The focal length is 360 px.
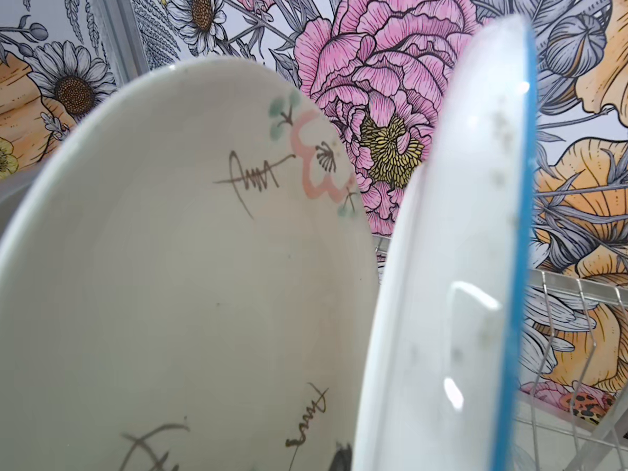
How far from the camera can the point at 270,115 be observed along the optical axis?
14.1 centimetres

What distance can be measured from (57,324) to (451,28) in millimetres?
429

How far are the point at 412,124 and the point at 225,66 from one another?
15.04 inches

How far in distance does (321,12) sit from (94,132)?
460 mm

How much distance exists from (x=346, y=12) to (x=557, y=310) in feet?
1.469

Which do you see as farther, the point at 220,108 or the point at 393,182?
the point at 393,182

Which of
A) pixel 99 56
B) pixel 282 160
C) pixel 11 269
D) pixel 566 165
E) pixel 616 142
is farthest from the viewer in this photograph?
pixel 99 56

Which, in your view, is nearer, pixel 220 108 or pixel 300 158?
pixel 220 108

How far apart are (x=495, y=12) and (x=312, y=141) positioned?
1.018 ft

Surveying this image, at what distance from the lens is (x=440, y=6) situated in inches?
15.03

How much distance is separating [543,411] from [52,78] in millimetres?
885

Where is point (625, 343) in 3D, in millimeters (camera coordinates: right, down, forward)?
(403, 130, 389)

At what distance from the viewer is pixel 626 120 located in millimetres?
313

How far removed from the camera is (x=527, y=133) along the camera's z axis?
0.195ft

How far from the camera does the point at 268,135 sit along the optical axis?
14.4 cm

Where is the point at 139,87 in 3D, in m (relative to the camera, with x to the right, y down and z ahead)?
(-0.037, -0.030, 0.089)

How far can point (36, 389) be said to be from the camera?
0.234 ft

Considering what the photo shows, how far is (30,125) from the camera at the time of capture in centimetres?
63.0

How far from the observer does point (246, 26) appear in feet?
1.797

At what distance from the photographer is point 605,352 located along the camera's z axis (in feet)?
1.340

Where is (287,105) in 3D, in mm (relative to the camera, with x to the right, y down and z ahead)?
(-9, -47, 148)

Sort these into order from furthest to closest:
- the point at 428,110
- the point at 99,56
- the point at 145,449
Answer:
the point at 99,56
the point at 428,110
the point at 145,449

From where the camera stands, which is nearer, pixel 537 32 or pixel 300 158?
pixel 300 158
